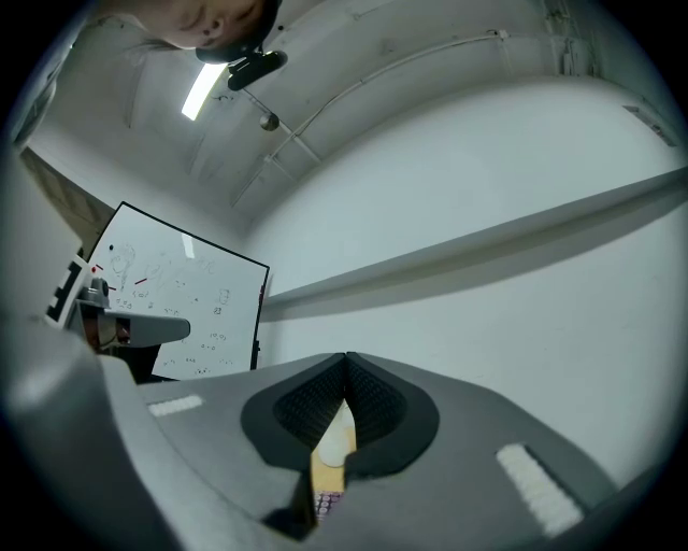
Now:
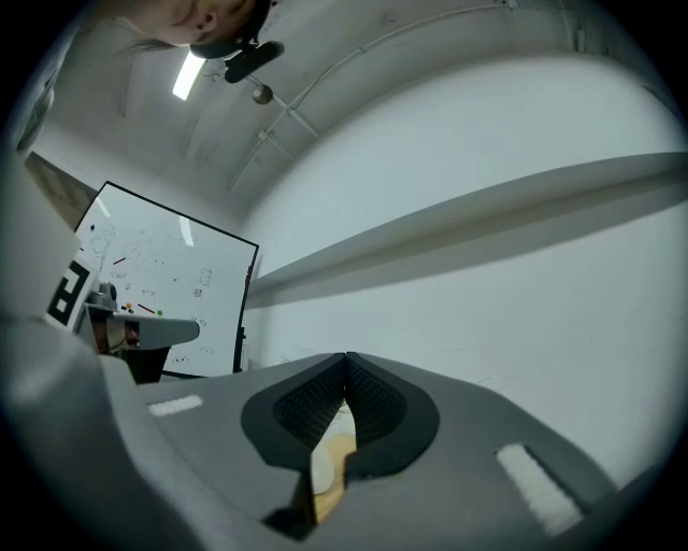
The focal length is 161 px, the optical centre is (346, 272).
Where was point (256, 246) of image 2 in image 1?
[267, 268]
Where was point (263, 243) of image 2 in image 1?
[272, 263]
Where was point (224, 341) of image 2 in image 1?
[241, 353]
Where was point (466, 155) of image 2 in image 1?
[447, 205]
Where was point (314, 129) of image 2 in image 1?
[316, 155]
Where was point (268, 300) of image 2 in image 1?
[277, 315]
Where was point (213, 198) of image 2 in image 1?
[217, 214]
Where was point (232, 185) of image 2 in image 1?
[236, 202]
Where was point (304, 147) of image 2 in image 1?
[306, 171]
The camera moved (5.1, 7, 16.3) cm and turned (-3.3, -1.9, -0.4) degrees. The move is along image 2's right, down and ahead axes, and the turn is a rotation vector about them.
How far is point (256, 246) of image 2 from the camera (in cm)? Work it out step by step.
Match in image 1: (267, 268)
Lens distortion: too large to triangulate
Depth ≈ 103.0 cm
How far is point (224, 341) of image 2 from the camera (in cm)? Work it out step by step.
Match in image 1: (241, 353)
Lens distortion: too large to triangulate
Depth ≈ 73.4 cm
